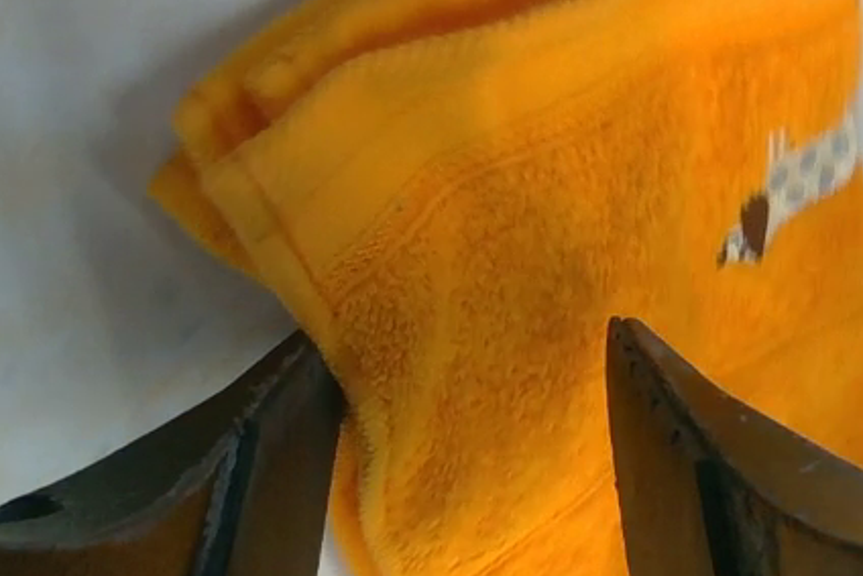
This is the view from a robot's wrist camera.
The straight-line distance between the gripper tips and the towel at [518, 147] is 3cm.
